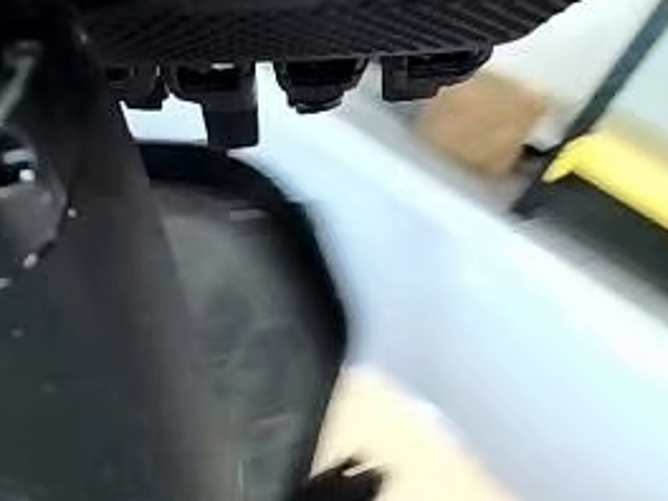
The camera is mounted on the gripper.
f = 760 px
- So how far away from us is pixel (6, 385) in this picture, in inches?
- 2.3 in
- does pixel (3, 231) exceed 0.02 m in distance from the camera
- yes
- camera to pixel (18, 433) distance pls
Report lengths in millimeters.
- 60 mm
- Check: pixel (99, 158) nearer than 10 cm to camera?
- yes
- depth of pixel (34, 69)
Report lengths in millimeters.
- 55 mm
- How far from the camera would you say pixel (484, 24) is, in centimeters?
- 7.5 cm
